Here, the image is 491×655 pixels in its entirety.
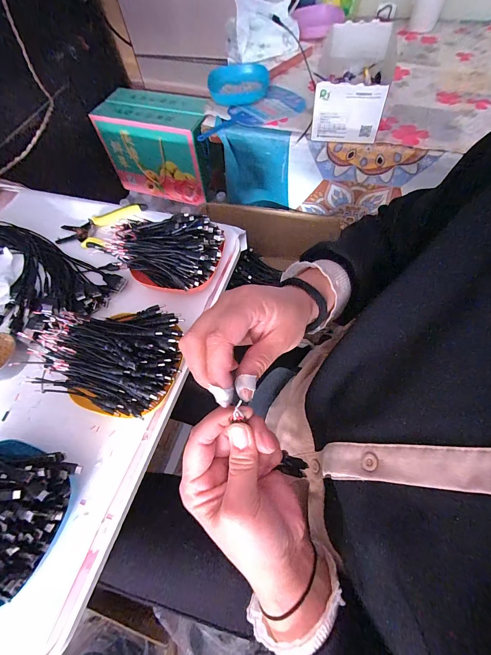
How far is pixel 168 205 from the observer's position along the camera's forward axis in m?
1.000

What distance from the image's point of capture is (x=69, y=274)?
1.559ft

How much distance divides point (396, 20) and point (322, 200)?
0.581 m

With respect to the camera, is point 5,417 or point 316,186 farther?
point 316,186

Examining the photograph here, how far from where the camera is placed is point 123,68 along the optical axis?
33.12 inches

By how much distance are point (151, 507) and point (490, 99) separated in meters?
0.962

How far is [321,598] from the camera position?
0.212 meters

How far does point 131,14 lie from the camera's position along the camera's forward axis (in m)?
0.748

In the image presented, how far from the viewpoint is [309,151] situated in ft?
1.999

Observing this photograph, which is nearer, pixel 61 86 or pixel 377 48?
pixel 377 48

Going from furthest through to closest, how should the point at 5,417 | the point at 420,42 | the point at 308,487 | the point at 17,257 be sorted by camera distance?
the point at 420,42 > the point at 17,257 > the point at 5,417 > the point at 308,487

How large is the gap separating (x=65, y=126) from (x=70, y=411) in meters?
0.856

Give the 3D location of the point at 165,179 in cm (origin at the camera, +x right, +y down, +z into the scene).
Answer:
(-24.9, -46.1, 91.2)

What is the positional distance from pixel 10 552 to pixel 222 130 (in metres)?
0.740

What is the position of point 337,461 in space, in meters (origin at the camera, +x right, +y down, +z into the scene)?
(0.071, 0.104, 0.228)

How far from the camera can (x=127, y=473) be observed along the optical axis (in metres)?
0.345

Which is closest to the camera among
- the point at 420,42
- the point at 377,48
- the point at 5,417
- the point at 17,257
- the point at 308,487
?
the point at 308,487

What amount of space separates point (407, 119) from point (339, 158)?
14.9cm

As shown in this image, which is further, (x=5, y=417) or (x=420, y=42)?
(x=420, y=42)

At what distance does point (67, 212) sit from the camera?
56.4cm

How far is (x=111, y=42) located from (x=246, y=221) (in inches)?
23.10

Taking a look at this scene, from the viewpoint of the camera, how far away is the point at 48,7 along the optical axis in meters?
0.675

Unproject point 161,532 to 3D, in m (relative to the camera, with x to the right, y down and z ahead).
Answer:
(-0.112, 0.274, 0.392)
